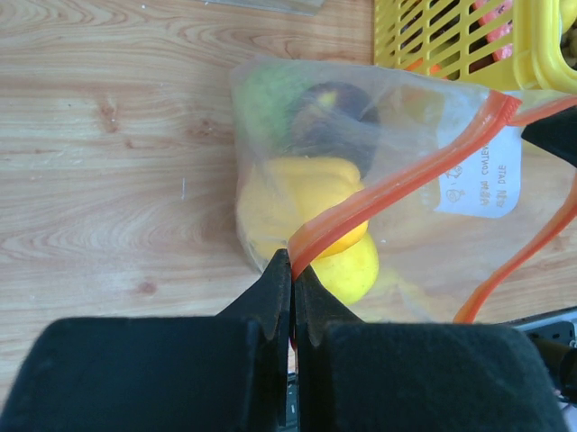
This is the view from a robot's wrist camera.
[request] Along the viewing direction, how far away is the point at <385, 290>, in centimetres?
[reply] Approximately 44.0 centimetres.
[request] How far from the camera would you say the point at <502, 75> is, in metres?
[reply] 0.235 metres from the camera.
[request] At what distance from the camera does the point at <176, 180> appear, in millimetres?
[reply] Estimated at 356 millimetres.
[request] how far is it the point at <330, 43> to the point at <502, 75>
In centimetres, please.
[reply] They're about 23.6 centimetres apart.
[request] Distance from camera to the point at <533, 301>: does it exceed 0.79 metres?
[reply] no
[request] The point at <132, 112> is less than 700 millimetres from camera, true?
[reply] yes
